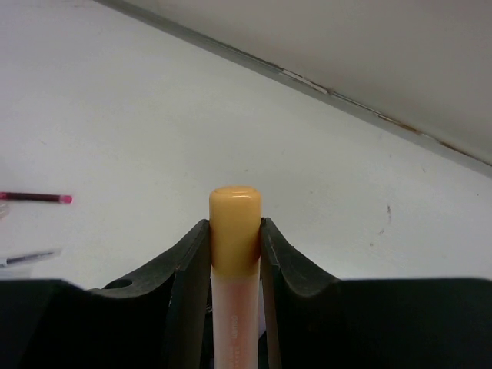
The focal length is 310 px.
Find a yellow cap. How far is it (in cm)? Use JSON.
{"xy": [234, 204], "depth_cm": 13.2}
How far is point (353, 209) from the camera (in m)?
0.370
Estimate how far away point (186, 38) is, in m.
0.519
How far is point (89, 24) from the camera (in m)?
0.535
